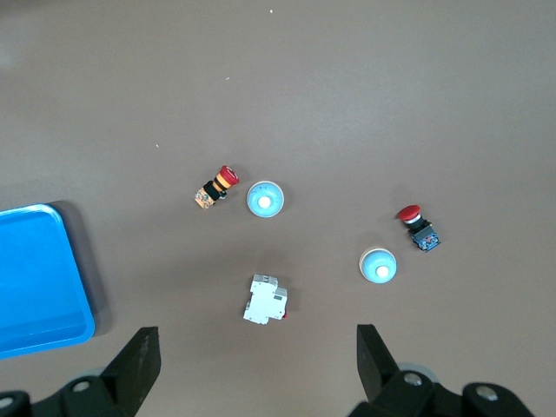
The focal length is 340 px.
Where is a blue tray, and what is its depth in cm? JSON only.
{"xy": [45, 310], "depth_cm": 63.1}
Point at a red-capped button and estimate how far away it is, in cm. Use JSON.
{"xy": [410, 212], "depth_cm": 56.4}
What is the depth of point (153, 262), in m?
0.62
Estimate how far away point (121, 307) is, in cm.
63.1
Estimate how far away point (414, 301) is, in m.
0.62
